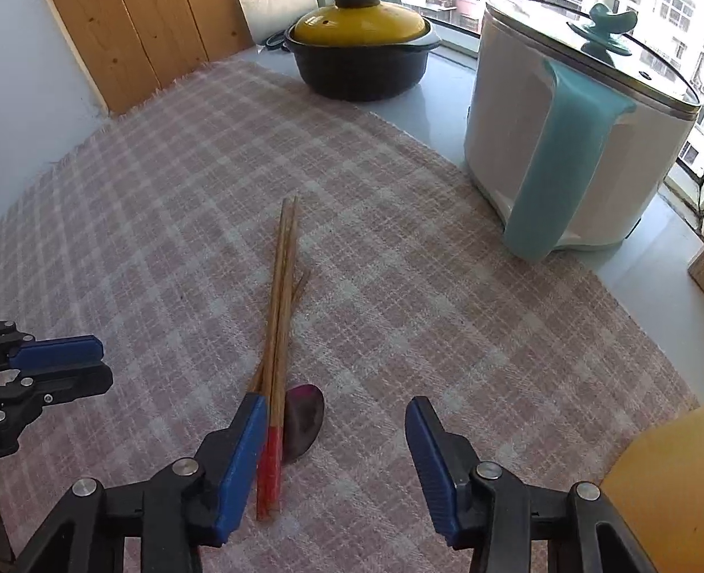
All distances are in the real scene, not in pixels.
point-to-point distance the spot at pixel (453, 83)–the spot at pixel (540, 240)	29.8 centimeters
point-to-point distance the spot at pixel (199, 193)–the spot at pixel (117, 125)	28.8 centimeters
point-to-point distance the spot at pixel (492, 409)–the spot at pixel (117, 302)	28.8 centimeters
